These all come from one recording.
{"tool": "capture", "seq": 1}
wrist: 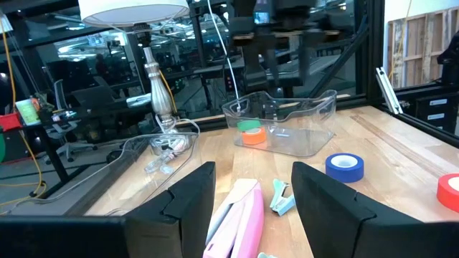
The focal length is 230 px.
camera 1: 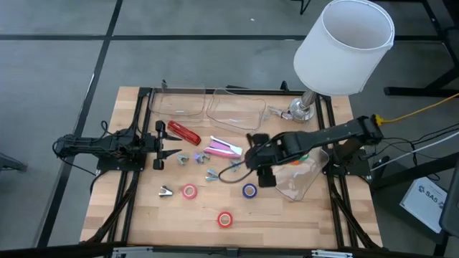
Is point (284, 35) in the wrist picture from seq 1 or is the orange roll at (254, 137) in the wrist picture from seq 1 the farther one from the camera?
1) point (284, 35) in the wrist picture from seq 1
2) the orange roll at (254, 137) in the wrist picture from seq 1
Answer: 2) the orange roll at (254, 137) in the wrist picture from seq 1
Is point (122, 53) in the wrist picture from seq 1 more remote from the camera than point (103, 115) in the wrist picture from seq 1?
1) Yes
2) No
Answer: 1) Yes
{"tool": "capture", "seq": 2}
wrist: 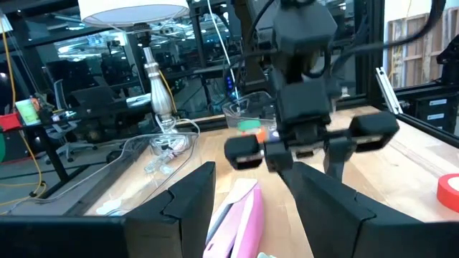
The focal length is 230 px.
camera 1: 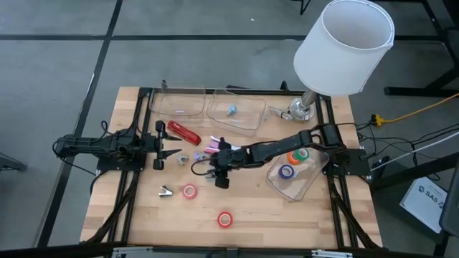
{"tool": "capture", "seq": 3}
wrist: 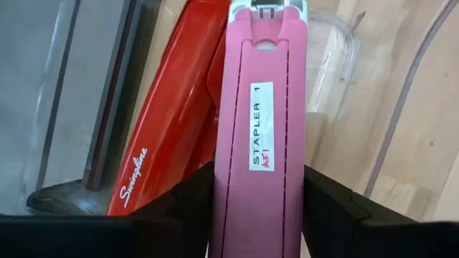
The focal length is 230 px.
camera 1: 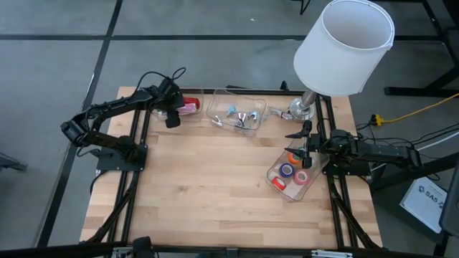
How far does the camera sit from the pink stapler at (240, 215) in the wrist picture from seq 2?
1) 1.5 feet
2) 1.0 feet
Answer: 2) 1.0 feet
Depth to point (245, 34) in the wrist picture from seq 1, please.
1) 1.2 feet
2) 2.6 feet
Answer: 1) 1.2 feet
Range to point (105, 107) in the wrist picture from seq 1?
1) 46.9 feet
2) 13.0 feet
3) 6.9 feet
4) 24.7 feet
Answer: 3) 6.9 feet
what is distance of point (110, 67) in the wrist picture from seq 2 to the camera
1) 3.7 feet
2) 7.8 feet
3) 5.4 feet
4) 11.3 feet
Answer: 4) 11.3 feet
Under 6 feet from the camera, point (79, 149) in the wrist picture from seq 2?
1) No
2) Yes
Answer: 1) No
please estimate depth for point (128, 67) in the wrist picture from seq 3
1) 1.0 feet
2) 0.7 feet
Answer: 2) 0.7 feet
